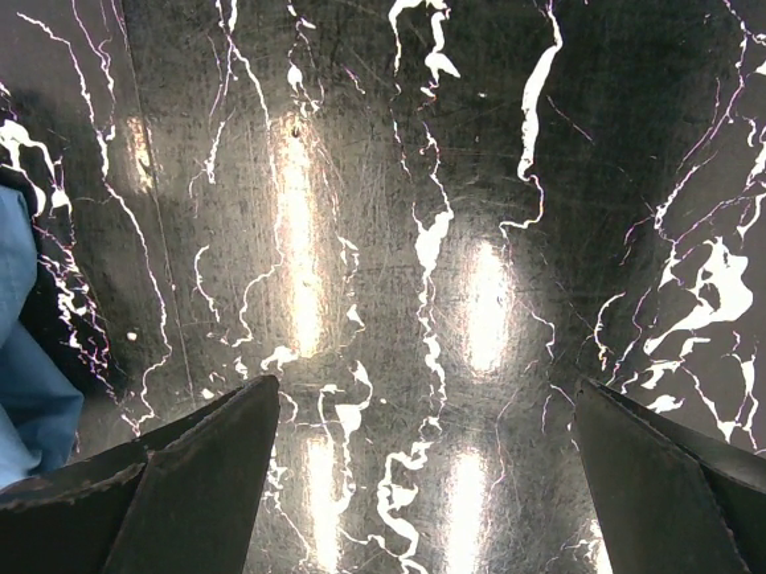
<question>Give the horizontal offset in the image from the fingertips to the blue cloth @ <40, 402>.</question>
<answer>Estimate: 20cm left.</answer>
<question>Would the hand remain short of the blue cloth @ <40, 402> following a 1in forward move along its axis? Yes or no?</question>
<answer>Yes</answer>
